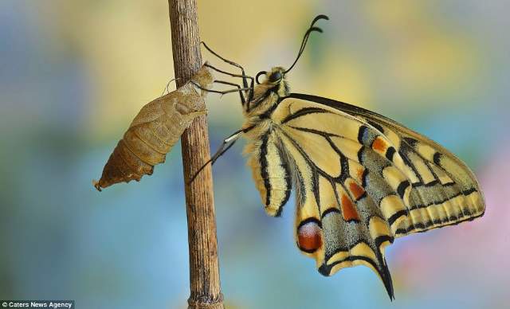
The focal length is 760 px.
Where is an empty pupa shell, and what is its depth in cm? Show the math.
Position in the image: (156, 131)
Edge pixels: (100, 189), (210, 71)
Apparent size = sqrt((210 - 100)^2 + (189 - 71)^2) = 161 px
Real size: about 2.6 cm
Distance = focal length * real size / apparent size = 760 * 2.6 / 161 = 12.3 cm
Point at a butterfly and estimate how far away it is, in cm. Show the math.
Position in the image: (346, 173)
Edge pixels: (214, 91), (465, 220)
Apparent size = sqrt((465 - 214)^2 + (220 - 91)^2) = 282 px
Real size: about 5.4 cm
Distance = focal length * real size / apparent size = 760 * 5.4 / 282 = 14.6 cm
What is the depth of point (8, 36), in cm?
14.7
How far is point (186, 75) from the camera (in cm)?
12.4
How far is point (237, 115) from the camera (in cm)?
16.1
